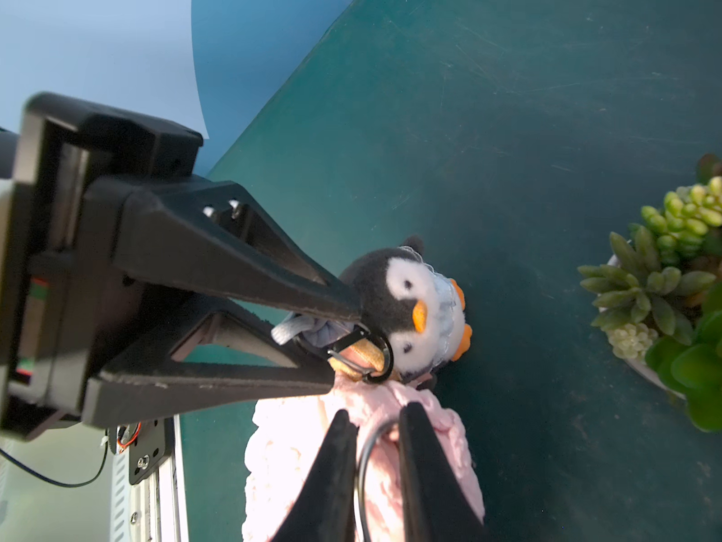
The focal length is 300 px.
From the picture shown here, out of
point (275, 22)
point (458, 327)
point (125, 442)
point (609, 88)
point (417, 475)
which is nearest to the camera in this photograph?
point (417, 475)

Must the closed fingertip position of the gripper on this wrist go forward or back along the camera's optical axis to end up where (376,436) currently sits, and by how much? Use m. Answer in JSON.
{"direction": "forward", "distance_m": 0.026}

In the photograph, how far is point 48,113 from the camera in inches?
2.87

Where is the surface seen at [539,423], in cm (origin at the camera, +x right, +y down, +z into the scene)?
(10.8, 8.6, 18.5)

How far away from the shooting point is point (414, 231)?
0.271m

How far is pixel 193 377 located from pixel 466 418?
177mm

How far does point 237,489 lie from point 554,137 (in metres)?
0.395

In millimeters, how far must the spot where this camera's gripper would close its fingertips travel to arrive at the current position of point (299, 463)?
86

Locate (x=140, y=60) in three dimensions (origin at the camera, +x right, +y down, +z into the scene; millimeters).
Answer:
(-311, -277, 422)

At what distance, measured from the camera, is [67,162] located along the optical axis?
0.077 m

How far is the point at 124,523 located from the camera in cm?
36.6

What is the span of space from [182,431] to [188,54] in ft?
1.551

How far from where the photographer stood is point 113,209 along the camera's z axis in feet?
0.248

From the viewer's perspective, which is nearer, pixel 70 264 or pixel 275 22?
pixel 70 264

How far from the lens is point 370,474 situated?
7.4cm

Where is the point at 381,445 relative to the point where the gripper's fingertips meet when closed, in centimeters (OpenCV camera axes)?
(0.6, 2.2, 3.4)

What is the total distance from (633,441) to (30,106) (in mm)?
270

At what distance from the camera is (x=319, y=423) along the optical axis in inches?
6.29

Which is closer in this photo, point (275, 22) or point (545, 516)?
point (545, 516)

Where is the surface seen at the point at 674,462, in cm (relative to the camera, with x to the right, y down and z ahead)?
(15.7, 8.9, 15.2)

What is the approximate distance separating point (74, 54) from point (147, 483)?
51.5cm

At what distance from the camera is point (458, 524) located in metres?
0.052

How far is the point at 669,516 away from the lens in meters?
0.149

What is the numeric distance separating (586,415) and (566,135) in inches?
7.17

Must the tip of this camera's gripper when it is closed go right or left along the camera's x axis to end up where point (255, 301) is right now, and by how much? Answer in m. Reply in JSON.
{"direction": "left", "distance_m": 0.036}

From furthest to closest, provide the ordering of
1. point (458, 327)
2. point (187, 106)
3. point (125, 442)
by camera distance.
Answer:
point (187, 106), point (125, 442), point (458, 327)

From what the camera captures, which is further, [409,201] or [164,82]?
[164,82]
